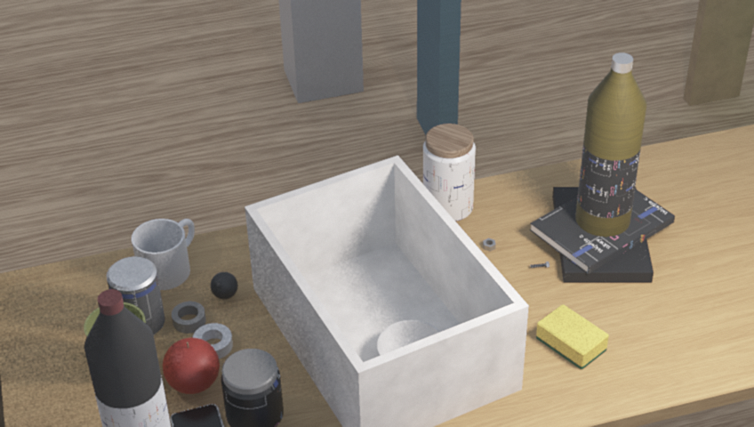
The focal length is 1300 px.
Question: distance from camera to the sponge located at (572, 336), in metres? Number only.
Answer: 1.92

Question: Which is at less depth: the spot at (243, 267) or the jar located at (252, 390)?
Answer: jar located at (252, 390)

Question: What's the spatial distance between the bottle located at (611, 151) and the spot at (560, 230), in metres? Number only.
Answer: 0.18

